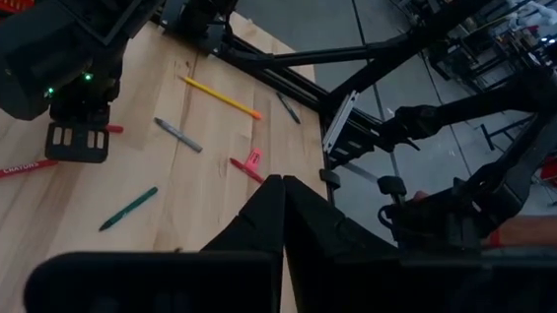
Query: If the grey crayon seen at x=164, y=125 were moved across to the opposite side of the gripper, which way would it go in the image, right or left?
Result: Right.
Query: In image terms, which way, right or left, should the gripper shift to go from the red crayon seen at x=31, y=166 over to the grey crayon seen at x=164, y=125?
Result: Right.
